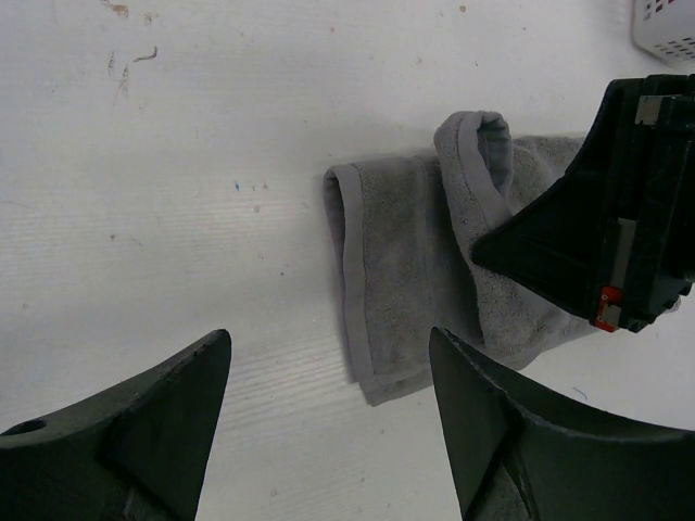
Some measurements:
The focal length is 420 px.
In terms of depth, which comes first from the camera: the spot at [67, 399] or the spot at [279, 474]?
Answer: spot at [67, 399]
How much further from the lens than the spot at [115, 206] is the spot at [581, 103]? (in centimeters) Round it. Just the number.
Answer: 18
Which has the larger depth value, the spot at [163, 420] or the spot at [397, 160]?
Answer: spot at [397, 160]
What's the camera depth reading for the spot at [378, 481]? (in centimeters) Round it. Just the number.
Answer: 31
